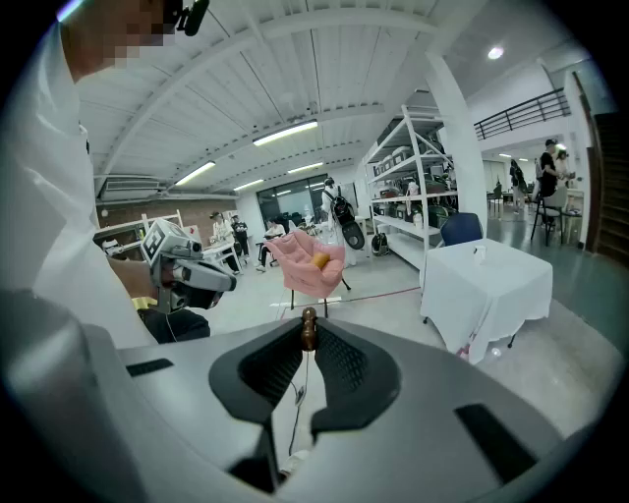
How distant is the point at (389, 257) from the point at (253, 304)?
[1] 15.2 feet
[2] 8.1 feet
2

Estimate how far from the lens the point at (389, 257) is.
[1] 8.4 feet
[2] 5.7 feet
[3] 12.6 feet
1

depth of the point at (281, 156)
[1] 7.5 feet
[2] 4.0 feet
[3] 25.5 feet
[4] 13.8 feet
4

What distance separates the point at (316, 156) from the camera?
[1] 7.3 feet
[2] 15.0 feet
2

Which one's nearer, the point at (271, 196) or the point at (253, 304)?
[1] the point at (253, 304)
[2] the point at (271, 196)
1

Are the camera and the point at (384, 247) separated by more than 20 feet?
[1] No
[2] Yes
1

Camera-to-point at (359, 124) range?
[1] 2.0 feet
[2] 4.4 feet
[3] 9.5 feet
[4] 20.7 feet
3

